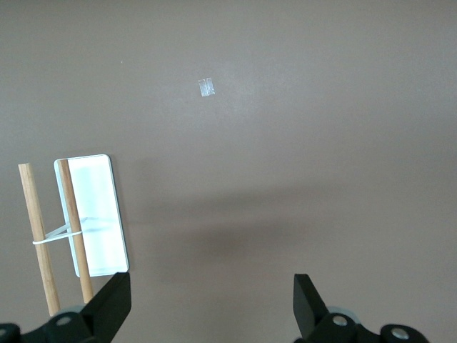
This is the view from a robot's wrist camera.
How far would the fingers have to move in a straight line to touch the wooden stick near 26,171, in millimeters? 371 millimeters.
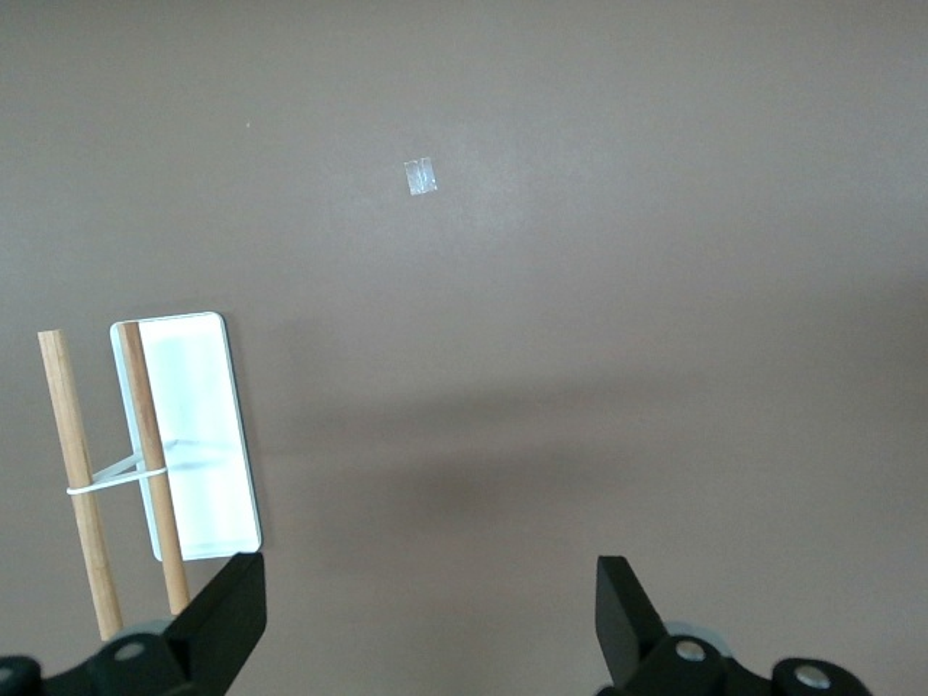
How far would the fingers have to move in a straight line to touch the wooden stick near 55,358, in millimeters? 371 millimeters.
